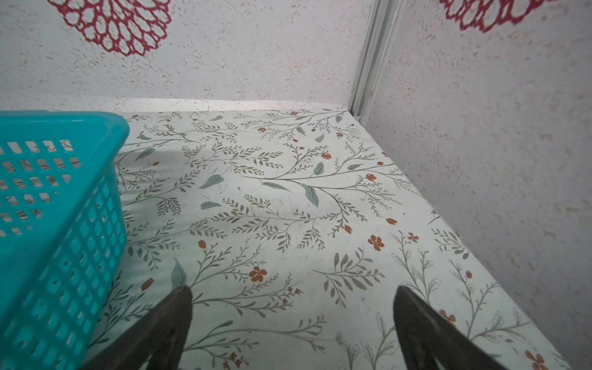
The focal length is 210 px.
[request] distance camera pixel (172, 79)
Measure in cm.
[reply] 40.7 centimeters
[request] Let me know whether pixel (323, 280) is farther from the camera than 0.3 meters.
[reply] no
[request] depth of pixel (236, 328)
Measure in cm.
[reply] 15.8 centimeters
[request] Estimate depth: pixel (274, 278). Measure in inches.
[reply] 7.3 inches
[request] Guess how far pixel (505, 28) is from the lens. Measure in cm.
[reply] 23.3 centimeters
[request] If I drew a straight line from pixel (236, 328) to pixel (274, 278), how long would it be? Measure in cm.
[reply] 4.5 centimeters
